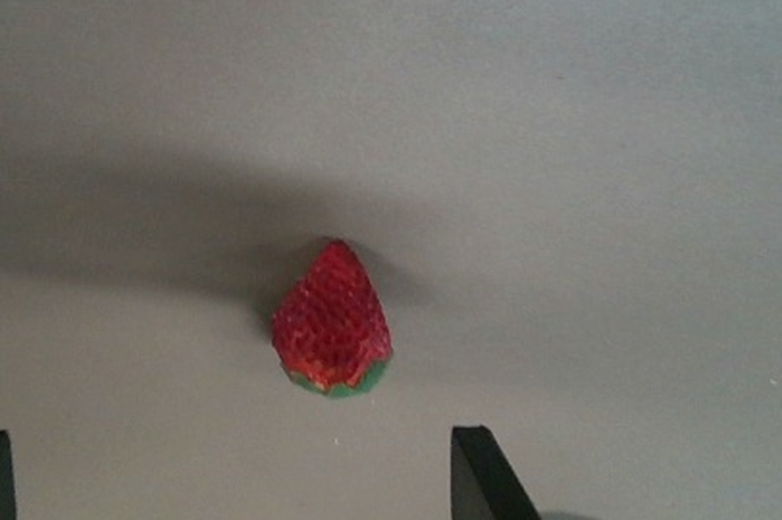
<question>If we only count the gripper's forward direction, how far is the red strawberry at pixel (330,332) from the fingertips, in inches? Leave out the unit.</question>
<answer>1.0</answer>
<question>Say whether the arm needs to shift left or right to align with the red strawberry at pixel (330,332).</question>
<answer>right</answer>
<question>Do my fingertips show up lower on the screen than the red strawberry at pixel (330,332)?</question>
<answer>yes</answer>
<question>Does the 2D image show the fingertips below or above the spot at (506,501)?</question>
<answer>above</answer>
